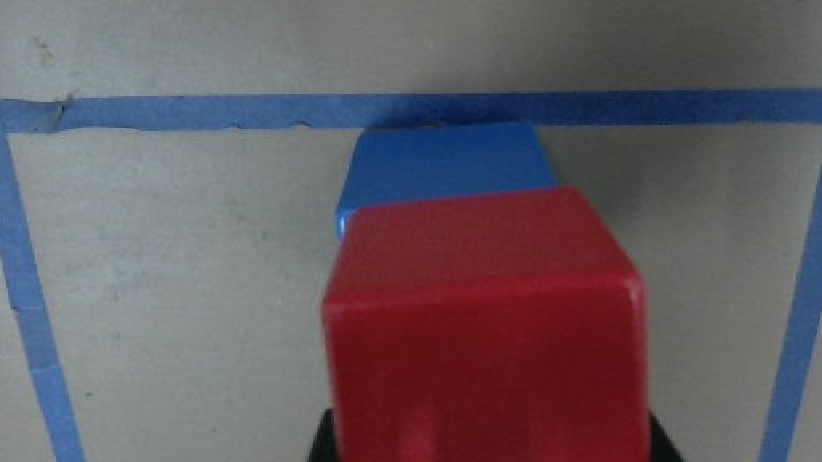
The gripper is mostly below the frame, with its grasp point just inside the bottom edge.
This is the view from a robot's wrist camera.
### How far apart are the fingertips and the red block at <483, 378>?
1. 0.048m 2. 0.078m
1

